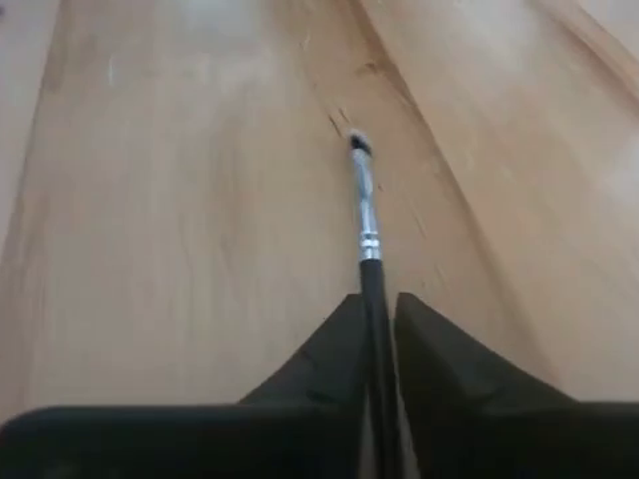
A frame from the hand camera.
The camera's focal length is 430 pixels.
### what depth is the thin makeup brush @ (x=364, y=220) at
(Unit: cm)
8.0

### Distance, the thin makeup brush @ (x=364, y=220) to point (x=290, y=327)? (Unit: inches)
0.9

